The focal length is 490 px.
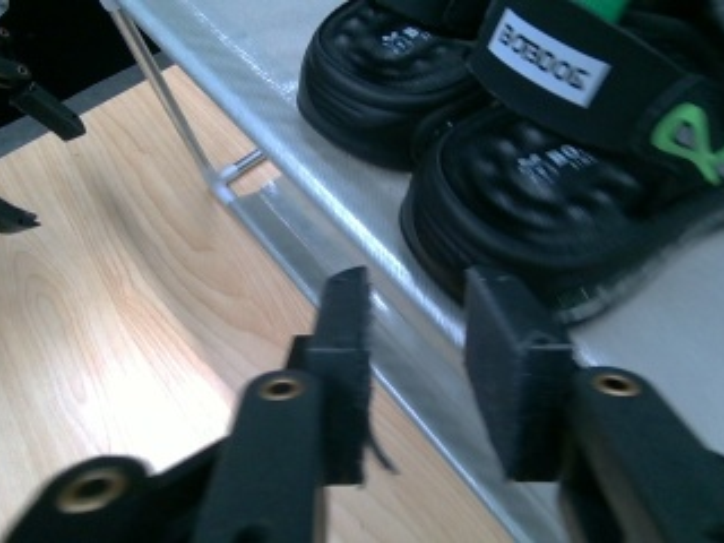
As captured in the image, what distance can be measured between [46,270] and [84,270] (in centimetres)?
3.3

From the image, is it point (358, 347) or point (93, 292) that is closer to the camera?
point (358, 347)

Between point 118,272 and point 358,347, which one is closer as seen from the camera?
point 358,347

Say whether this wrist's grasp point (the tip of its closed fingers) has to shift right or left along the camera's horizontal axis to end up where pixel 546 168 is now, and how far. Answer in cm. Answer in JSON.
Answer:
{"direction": "right", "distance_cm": 3.8}

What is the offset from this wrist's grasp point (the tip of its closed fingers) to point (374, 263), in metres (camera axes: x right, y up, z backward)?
(-0.008, 0.009, -0.049)

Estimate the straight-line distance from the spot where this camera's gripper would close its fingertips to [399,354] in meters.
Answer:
0.231

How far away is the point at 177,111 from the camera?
0.348m

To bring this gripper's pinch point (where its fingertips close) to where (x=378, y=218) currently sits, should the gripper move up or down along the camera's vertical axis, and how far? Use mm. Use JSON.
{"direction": "up", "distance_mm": 24}

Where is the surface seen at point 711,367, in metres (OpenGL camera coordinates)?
(0.099, -0.027, -0.135)

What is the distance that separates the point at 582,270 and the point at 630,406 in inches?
2.76

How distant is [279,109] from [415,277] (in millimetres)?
92

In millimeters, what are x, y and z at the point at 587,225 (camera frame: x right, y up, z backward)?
(60, 12, -129)

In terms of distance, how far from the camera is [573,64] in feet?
0.395

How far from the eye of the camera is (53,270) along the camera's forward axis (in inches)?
15.84

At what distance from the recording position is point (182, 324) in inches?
14.44

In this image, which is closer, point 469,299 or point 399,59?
point 469,299

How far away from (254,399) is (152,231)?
381mm

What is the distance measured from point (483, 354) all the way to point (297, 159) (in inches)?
4.49

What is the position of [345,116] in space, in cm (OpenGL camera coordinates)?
(-0.6, 5.3, -16.8)

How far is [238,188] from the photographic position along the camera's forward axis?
42.2cm

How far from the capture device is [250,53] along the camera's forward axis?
21.6 centimetres

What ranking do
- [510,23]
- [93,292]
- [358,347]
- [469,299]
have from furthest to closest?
[93,292] → [510,23] → [469,299] → [358,347]

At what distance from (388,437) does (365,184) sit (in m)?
0.198

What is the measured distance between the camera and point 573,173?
0.132 m

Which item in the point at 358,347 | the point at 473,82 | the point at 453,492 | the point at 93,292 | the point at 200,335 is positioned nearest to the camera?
the point at 358,347

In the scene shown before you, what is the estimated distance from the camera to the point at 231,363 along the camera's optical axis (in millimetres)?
349

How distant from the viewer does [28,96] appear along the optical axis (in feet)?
1.026
